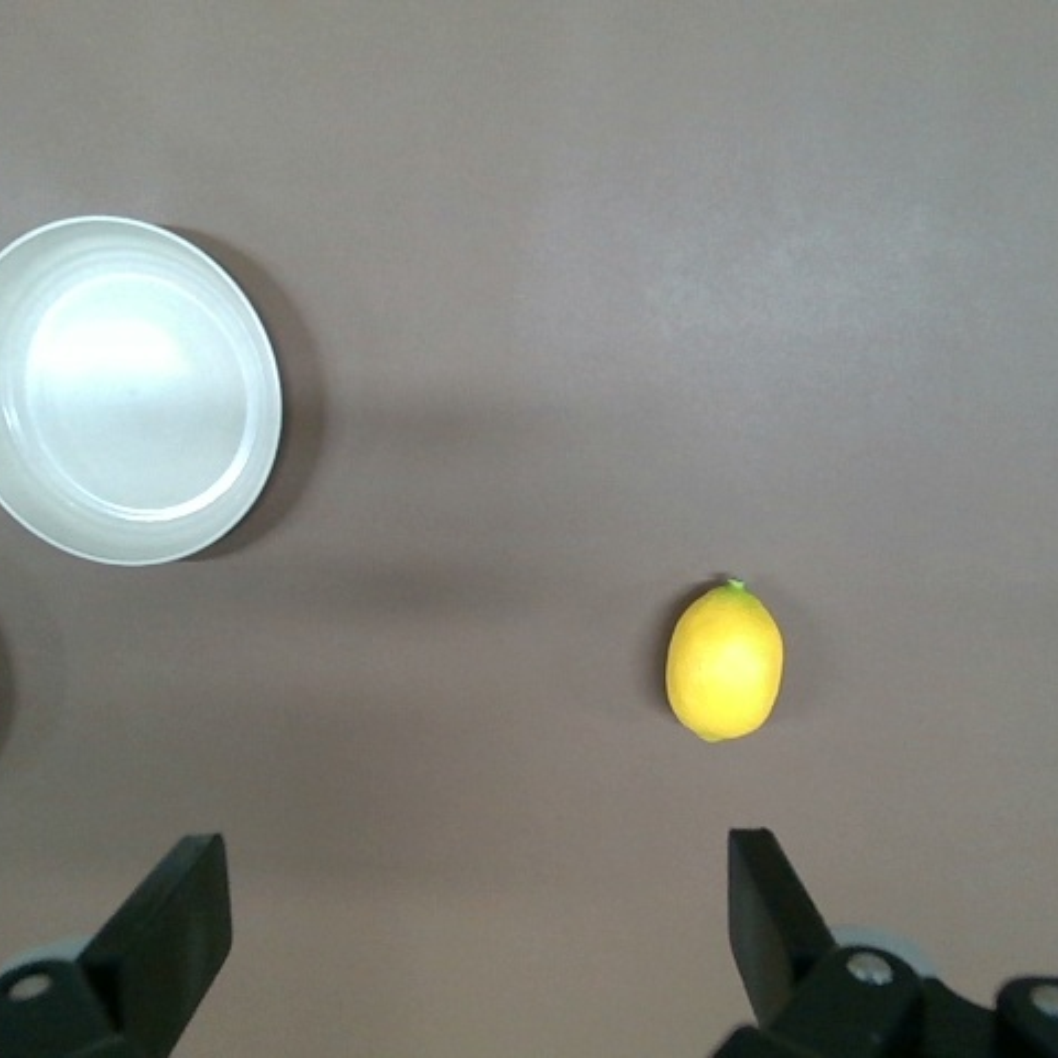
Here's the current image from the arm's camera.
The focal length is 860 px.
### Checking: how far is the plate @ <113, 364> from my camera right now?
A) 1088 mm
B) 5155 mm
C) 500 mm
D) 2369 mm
C)

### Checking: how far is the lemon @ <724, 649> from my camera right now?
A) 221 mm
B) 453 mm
B)

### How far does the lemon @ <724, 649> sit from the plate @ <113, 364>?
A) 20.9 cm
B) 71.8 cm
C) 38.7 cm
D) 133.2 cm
C)

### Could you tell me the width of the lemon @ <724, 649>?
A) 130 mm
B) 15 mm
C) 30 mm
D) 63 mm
D)

